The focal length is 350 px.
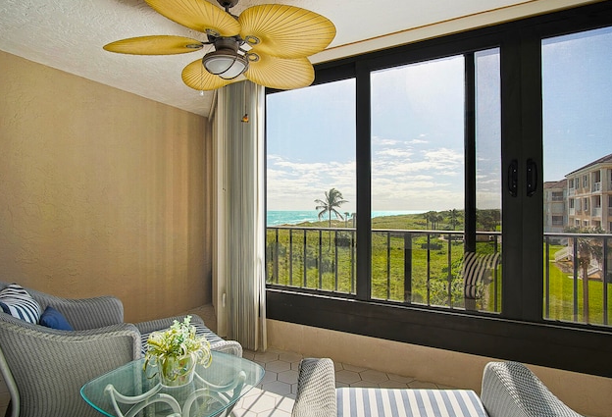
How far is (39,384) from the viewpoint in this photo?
1.51 metres

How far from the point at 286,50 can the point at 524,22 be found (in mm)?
1660

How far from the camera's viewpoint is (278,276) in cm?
323

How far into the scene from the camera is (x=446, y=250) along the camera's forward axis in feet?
8.28

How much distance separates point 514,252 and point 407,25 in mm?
1685

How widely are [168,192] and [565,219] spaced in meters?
3.55

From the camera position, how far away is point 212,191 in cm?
426

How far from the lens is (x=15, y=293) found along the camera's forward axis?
1.78m

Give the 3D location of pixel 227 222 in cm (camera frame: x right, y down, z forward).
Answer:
(-74, 13, 322)

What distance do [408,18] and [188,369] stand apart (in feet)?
7.89

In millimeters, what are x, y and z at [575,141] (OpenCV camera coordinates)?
(1669, -414, 2151)

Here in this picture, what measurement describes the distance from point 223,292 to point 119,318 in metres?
1.02

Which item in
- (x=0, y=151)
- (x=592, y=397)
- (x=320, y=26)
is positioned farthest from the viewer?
(x=0, y=151)

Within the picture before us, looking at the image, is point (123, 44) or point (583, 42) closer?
point (123, 44)

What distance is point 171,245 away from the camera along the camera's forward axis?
3854 mm

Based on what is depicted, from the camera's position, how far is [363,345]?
271cm

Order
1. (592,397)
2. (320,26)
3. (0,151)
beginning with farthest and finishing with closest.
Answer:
(0,151) > (592,397) > (320,26)

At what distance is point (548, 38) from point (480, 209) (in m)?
1.15

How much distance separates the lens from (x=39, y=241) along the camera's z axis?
2730mm

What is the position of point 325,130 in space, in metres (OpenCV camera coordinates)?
(0.17, -0.68, 3.02)

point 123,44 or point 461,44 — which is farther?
point 461,44

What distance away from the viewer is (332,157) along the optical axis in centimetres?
298

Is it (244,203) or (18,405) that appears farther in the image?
(244,203)
